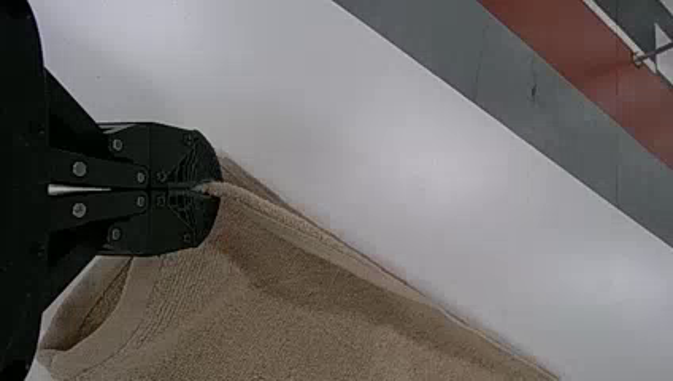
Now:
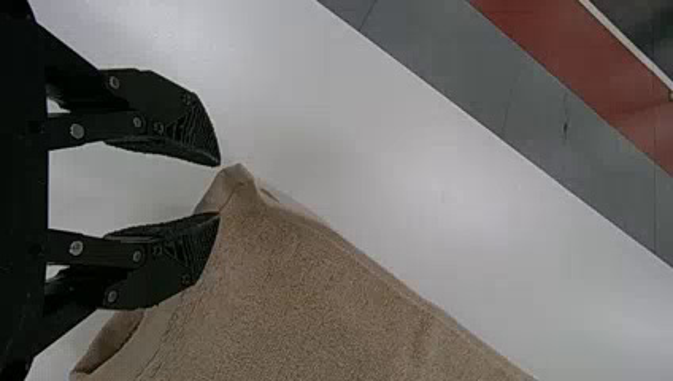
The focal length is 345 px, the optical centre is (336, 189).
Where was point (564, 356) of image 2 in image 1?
[520, 301]
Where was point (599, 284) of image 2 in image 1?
[555, 231]
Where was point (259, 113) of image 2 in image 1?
[187, 63]
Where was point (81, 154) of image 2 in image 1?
out of view
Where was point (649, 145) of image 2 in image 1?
[613, 106]
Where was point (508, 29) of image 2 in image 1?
out of view
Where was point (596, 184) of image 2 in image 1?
[563, 146]
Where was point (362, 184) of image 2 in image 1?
[306, 137]
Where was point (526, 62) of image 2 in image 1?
[494, 27]
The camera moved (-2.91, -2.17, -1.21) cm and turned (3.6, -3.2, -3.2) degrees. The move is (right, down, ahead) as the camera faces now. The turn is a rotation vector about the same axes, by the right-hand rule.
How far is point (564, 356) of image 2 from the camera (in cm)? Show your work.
Same point in image 1: (520, 301)
Lens distortion: small
Without the rotation = (520, 301) rotated by (-3.6, 3.2, 3.2) degrees = (543, 341)
Disparity in x = 543 - 564 = -21 px
Pixels from centre = 543 - 336 = 207 px
Depth = (focal length × move right - pixels from centre × move ahead) / disparity = (345 × (-2.91) - 207 × (-1.21)) / (-21) = (-1003.95 - (-250.47)) / (-21) = -753.48 / (-21) = 35.9 cm
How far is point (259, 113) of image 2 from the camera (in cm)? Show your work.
Same point in image 1: (187, 63)
Lens distortion: small
Without the rotation = (187, 63) rotated by (-3.6, 3.2, 3.2) degrees = (218, 82)
Disparity in x = 218 - 259 = -41 px
Pixels from centre = 218 - 336 = -118 px
Depth = (focal length × move right - pixels from centre × move ahead) / disparity = (345 × (-2.91) - (-118) × (-1.21)) / (-41) = (-1003.95 - 142.78) / (-41) = -1146.73 / (-41) = 28.0 cm
